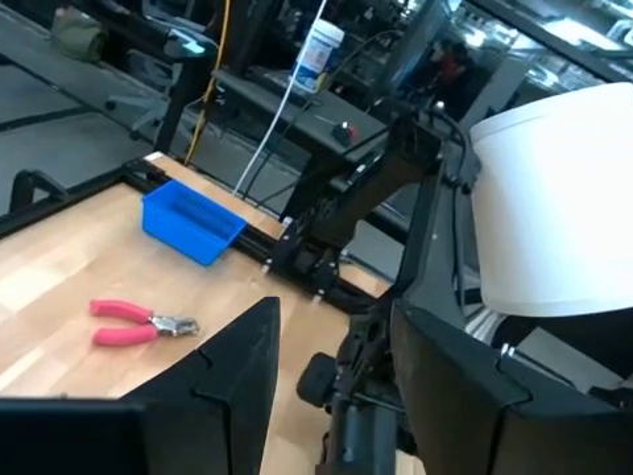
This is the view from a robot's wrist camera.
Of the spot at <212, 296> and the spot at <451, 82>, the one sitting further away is the spot at <451, 82>.
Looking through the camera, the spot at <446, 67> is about 3.4 m away.
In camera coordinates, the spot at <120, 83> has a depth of 3.5 m.
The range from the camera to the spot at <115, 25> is 1.8 m.
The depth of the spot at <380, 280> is 0.9 m.
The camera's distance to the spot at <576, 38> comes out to 3.2 m.
